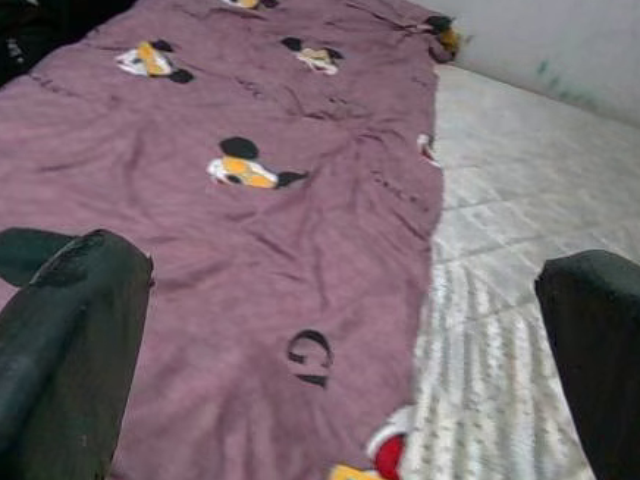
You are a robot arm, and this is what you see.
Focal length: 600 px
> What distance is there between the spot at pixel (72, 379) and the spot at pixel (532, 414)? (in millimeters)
588 millimeters
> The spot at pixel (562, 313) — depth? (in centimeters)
9.6 centimeters
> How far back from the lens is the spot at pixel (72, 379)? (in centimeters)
6.8 centimeters
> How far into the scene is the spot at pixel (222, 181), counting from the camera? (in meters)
0.739 meters
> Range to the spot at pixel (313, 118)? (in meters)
0.936 meters
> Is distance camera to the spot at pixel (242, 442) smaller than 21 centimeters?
no
